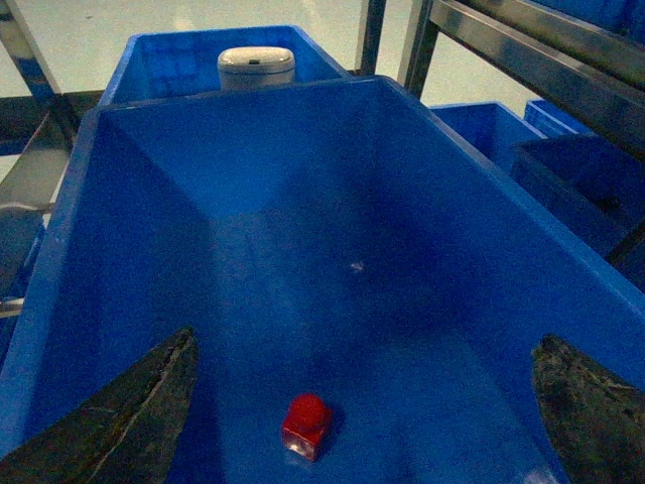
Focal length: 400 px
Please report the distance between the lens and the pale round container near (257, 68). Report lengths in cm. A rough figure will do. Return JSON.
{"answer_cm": 68}
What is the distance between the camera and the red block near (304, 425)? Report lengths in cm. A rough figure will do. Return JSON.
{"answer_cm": 30}
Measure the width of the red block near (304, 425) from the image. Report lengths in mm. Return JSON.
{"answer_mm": 34}
